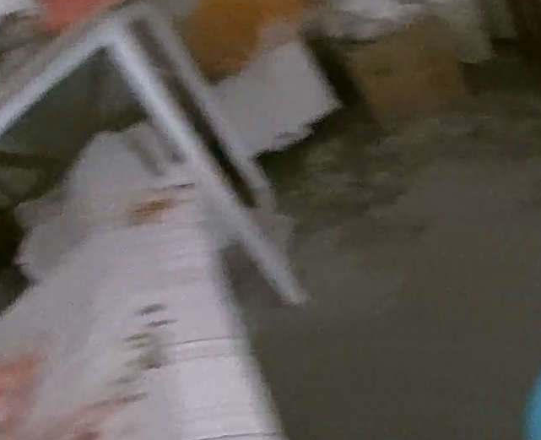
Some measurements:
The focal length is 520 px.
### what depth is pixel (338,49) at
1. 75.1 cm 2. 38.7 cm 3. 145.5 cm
3

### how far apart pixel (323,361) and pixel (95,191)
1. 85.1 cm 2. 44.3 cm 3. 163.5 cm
1

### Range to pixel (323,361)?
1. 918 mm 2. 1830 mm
1

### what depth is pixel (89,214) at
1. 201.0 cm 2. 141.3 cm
2

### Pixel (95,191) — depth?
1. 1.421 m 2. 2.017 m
1

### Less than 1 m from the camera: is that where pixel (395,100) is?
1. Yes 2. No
2

